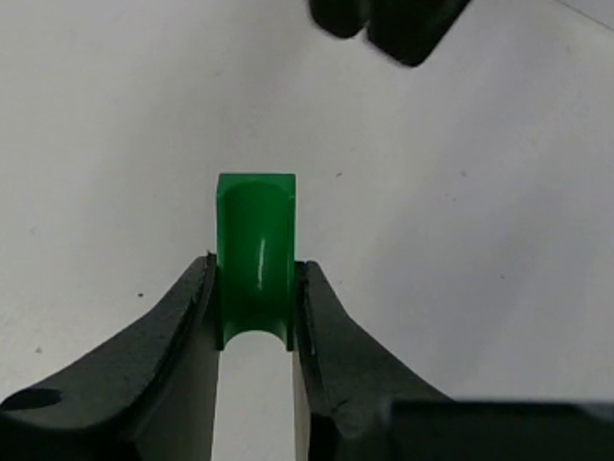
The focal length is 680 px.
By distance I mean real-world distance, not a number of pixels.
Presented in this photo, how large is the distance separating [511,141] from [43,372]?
281 mm

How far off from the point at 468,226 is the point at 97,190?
0.667 ft

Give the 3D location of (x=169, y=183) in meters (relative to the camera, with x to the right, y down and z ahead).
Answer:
(-0.076, -0.026, 0.367)

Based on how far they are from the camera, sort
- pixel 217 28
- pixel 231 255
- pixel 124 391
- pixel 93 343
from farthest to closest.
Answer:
1. pixel 217 28
2. pixel 93 343
3. pixel 231 255
4. pixel 124 391

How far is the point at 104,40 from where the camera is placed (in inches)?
14.98

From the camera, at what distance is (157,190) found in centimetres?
36.6

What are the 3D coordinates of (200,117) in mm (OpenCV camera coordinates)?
(-60, -63, 374)

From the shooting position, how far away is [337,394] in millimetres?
79

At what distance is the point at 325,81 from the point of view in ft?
1.247

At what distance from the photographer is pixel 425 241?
366mm

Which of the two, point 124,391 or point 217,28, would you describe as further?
point 217,28

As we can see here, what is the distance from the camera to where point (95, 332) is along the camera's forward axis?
0.352m

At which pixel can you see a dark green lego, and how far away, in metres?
(255, 245), 0.138 metres

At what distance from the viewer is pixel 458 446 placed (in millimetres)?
34

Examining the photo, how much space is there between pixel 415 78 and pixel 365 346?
0.309 meters

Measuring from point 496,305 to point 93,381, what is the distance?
30.9cm

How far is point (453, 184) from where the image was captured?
37.2 cm
